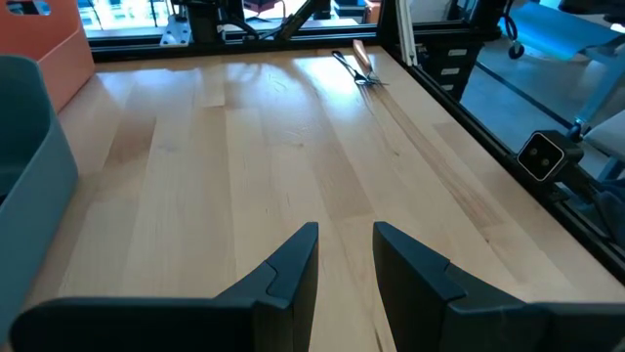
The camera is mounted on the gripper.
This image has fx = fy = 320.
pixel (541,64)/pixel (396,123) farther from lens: pixel (541,64)
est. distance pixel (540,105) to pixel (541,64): 0.797 m
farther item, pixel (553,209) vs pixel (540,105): pixel (540,105)
